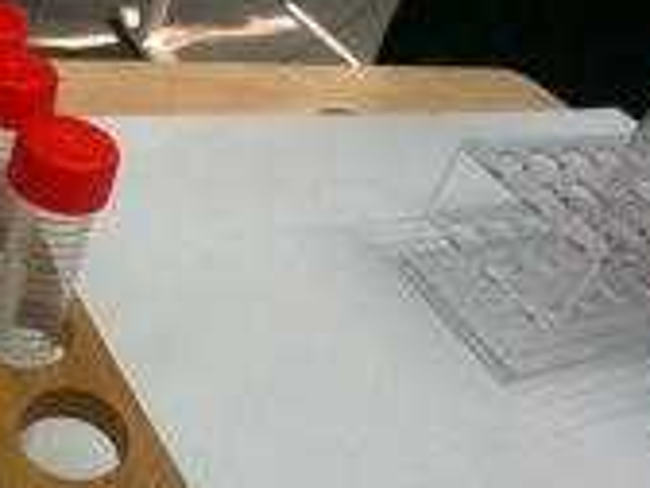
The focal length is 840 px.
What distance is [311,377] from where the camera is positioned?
332 millimetres

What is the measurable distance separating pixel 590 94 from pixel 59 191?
1401 mm

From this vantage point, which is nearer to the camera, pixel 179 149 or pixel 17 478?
pixel 17 478

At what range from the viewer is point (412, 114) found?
22.28 inches

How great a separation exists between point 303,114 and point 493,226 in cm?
15.4

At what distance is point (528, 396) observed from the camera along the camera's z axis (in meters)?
0.374

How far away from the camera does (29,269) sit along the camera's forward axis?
0.164 metres

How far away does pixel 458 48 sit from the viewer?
5.428 feet

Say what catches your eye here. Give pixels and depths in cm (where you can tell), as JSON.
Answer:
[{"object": "wooden tube rack", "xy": [5, 416], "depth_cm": 15.9}, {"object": "clear plastic rack", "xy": [582, 242]}]

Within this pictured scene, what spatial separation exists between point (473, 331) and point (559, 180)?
7.4 centimetres

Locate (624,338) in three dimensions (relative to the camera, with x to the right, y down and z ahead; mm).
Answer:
(141, 46, 439)

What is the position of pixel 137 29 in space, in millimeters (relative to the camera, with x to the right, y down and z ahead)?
(-433, -496, 1896)

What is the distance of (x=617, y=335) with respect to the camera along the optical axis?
1.437 feet

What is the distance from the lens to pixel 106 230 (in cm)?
35.6

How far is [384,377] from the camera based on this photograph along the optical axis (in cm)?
34.9

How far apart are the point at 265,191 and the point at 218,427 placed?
162 millimetres

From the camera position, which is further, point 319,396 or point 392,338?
point 392,338
